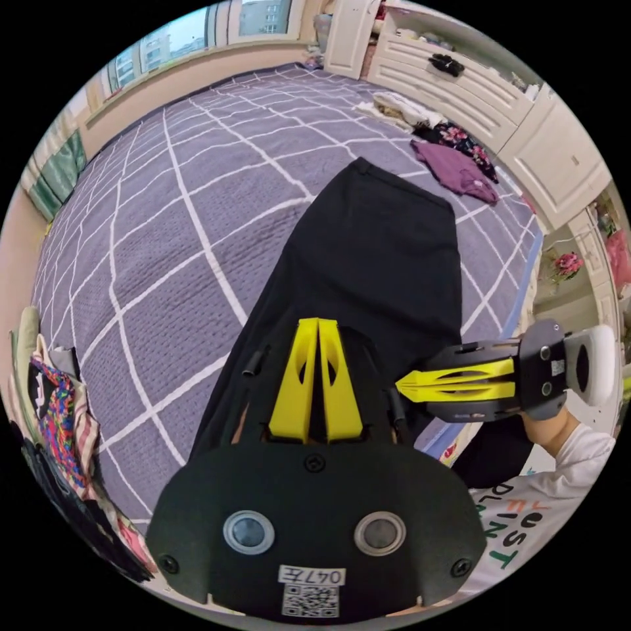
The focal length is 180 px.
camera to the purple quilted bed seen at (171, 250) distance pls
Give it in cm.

25.1 centimetres

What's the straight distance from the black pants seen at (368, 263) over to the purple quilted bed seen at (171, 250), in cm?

33.8 centimetres

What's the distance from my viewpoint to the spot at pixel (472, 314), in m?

0.294 metres

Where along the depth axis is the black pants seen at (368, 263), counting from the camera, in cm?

26.7 centimetres

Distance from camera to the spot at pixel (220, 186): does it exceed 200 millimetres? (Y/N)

Y

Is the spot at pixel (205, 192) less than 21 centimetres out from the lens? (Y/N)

N

